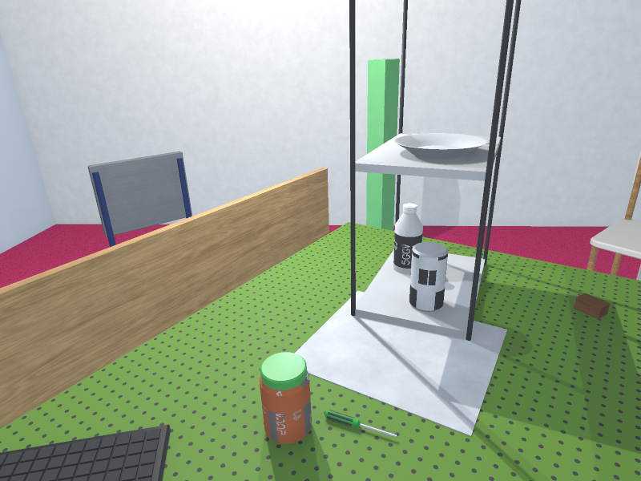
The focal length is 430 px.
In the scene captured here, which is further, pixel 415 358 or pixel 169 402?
pixel 415 358

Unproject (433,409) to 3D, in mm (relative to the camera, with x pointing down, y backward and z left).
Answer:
(243, -618, -164)

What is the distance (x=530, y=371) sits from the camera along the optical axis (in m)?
0.686

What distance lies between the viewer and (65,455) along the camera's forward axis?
0.546m

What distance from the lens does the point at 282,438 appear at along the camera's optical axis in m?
0.562

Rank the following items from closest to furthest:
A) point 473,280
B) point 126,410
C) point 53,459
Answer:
point 53,459
point 126,410
point 473,280

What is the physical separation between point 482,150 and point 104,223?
5.641 feet

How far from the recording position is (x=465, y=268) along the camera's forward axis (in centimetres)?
99.1

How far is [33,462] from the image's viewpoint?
541 millimetres

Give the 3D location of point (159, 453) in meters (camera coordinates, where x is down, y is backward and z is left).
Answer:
(0.273, -0.548, 0.206)

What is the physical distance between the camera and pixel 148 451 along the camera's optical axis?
550 millimetres

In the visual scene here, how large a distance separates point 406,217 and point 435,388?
39.4cm

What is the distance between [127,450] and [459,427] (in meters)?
0.441

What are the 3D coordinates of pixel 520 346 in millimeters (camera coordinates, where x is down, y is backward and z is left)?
(185, -745, -348)

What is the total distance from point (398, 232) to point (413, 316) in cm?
20.9

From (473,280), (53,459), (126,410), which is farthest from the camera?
(473,280)

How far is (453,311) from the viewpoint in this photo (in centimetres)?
82.6

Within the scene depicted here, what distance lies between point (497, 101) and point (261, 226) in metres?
0.680

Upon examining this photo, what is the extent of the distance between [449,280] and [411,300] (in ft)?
0.485

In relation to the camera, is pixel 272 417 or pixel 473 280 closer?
pixel 272 417

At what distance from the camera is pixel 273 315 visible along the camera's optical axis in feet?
2.829

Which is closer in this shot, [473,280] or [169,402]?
[169,402]

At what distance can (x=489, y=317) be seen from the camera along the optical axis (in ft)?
2.722
